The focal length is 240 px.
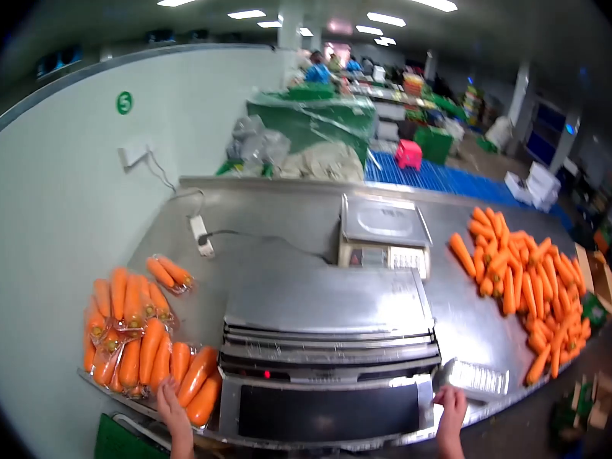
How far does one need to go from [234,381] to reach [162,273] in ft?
1.56

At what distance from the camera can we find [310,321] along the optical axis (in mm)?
470

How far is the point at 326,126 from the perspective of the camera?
210.6 cm

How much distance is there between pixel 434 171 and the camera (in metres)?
2.75

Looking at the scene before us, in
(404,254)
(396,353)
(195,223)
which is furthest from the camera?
(195,223)

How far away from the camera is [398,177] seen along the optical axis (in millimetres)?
2492

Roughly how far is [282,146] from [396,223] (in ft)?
4.64

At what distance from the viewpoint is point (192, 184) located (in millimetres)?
1108

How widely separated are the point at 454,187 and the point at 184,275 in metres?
3.06

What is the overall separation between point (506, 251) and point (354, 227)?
73.1 cm

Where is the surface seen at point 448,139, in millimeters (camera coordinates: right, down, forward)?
(2200, -1406, 2986)

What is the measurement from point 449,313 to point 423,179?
92.19 inches

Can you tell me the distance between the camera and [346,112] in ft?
6.24

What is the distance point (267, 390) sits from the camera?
0.41 meters

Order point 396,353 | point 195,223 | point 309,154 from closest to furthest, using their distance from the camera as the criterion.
point 396,353
point 195,223
point 309,154

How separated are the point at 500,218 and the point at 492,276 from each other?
49.6cm

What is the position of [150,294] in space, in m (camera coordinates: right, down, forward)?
(-0.496, 0.207, 0.611)

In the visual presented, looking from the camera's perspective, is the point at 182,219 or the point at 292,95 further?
the point at 292,95

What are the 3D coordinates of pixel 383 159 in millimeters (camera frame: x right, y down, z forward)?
(920, -836, 2614)

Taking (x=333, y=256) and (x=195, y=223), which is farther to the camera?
(x=195, y=223)

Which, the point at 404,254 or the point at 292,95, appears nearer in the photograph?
the point at 404,254

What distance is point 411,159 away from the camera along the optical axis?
2605mm

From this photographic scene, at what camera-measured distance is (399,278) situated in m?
0.58
